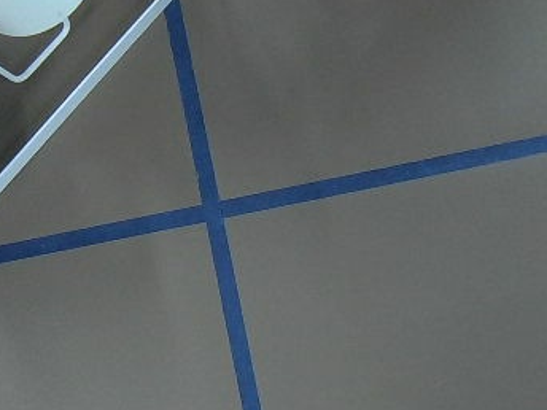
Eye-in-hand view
Query: Say how far the spot at (97,92) is from the spot at (492,72).
(A) 22.2 cm
(B) 43.3 cm
Result: A
Query: The spot at (492,72) — depth?
(A) 129.8 cm
(B) 74.3 cm
(C) 42.5 cm
(D) 226.8 cm
Result: C
Query: For this image, determine the depth of the spot at (170,162).
(A) 41.8 cm
(B) 83.4 cm
(C) 10.5 cm
(D) 21.0 cm
Result: A
Query: Estimate the camera's range to the spot at (512,393).
(A) 94.9 cm
(B) 147.4 cm
(C) 39.4 cm
(D) 61.1 cm
Result: C
Query: Distance of the spot at (88,321) from the lens?
(A) 81.6 cm
(B) 19.9 cm
(C) 40.3 cm
(D) 9.8 cm
Result: C
Query: Estimate how far the spot at (170,162) lies from the spot at (88,321) in the physical scene.
(A) 2.1 cm
(B) 10.0 cm
(C) 0.9 cm
(D) 4.5 cm
Result: B
